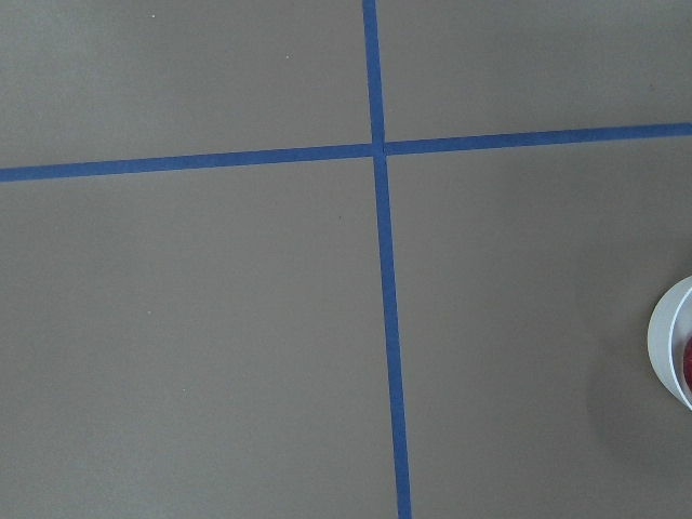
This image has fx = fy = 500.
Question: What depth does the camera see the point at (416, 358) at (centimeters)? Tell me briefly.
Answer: From the viewpoint of this photo, the point at (416, 358) is 37.1 centimeters away.

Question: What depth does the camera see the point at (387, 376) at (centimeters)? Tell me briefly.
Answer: From the viewpoint of this photo, the point at (387, 376) is 37.0 centimeters away.

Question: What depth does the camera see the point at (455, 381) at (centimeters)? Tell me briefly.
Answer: From the viewpoint of this photo, the point at (455, 381) is 37.0 centimeters away.

